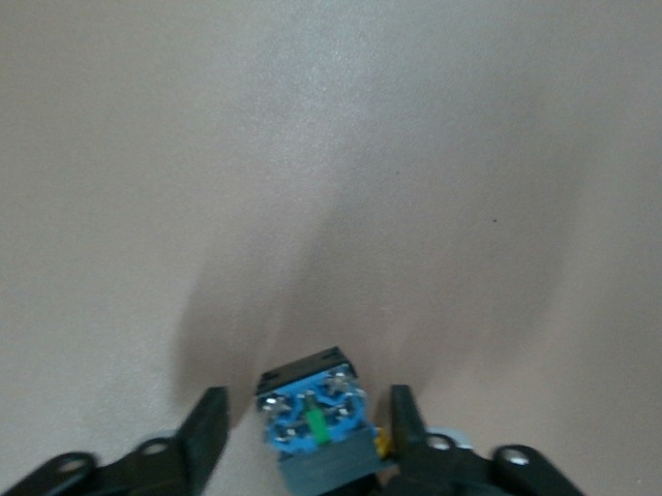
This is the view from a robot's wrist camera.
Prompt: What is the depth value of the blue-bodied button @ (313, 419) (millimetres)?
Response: about 132 millimetres

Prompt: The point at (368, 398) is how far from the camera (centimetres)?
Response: about 16.0 centimetres

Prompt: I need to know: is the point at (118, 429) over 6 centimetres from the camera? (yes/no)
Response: yes

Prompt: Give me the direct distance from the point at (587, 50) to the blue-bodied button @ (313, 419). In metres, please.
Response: about 0.192 metres

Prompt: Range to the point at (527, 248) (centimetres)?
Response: about 16.9 centimetres

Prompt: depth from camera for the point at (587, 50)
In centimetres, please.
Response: about 17.6 centimetres

